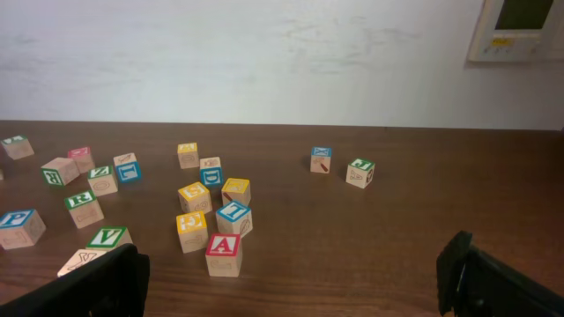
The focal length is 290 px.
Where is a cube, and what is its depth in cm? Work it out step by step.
Location: (22, 225)
Endpoints: (19, 210), (24, 246)
Span in pixels = √((24 − 19)² + (246 − 210)²) = 36 px
True span ≈ 4.2 cm
Distance from the camera = focal length × true span / span in pixels = 290 × 4.2 / 36 = 33.8 cm
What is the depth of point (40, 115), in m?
0.653
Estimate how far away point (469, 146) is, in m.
0.545
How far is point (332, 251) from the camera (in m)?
0.320
